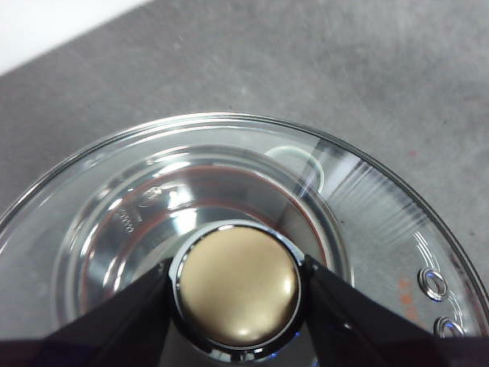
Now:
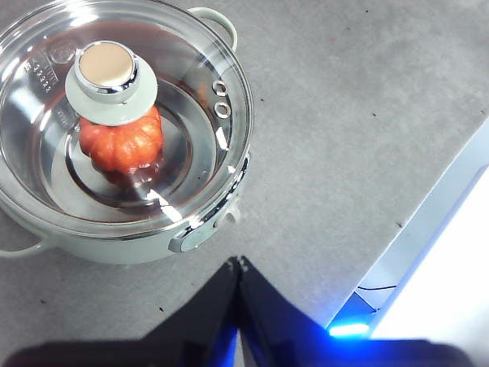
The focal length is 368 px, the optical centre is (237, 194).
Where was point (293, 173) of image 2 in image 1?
hidden
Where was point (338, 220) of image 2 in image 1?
hidden
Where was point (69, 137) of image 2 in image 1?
hidden
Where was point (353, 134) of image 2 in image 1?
hidden
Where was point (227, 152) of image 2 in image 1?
hidden
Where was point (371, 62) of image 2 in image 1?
[459, 175]
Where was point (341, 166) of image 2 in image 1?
hidden
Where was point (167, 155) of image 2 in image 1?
hidden
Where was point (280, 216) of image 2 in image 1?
hidden
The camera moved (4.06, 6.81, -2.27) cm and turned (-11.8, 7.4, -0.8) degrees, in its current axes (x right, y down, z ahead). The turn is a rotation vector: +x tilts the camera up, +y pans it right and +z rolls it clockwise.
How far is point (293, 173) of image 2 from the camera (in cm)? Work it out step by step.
Match in image 1: hidden, so can't triangulate
Depth: about 48.9 cm
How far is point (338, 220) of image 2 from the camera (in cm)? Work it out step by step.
Match in image 1: hidden, so can't triangulate
Depth: about 47.9 cm
